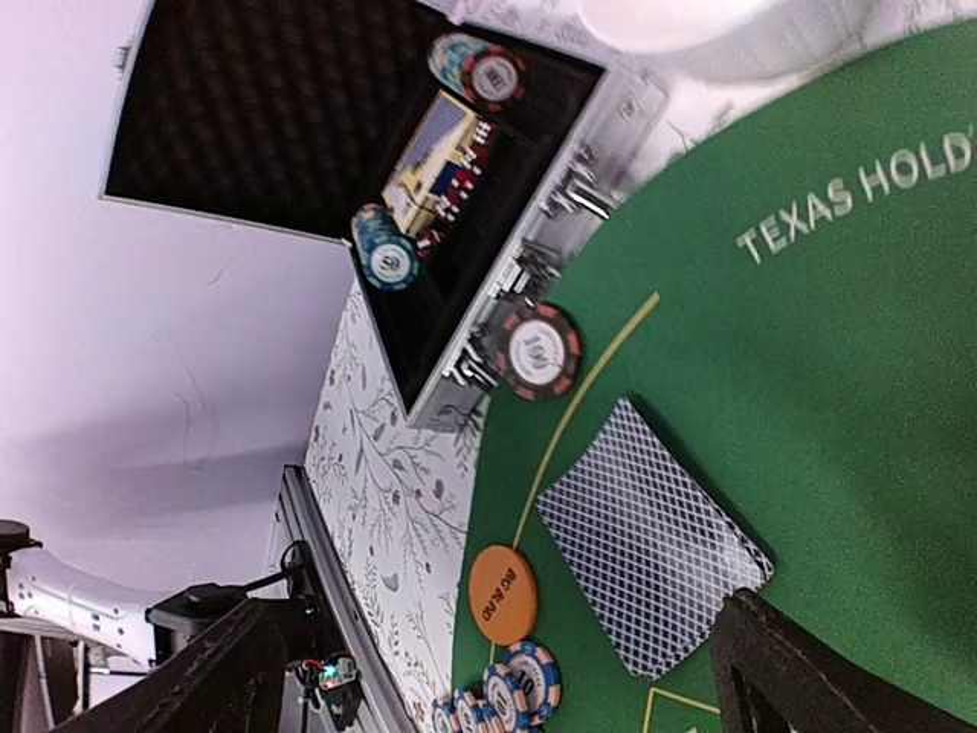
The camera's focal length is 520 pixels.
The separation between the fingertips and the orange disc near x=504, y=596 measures 14.2 centimetres.
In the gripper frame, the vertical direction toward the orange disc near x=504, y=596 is down.
